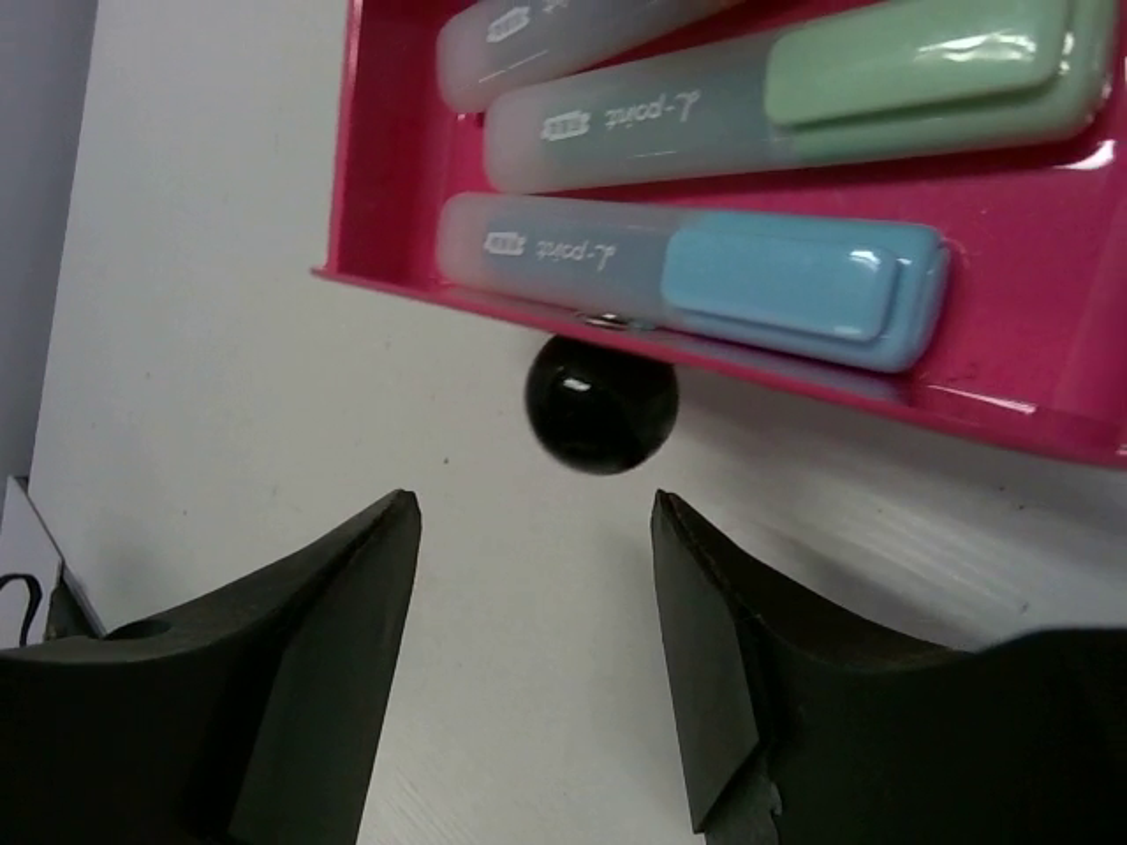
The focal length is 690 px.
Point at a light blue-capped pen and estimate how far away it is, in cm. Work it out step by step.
Pixel: (705, 273)
Edge pixels: (687, 331), (696, 210)
Span in the image = sqrt((696 - 687)**2 + (331 - 210)**2) = 121 px
Real span ~ 2.2 cm
Distance = focal length * real span / span in the image = 690 * 2.2 / 121 = 12.5 cm
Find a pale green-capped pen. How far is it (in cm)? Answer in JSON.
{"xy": [793, 106], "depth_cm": 11.0}
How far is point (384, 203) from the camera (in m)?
0.178
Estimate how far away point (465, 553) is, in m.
0.278
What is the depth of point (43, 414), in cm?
66.6
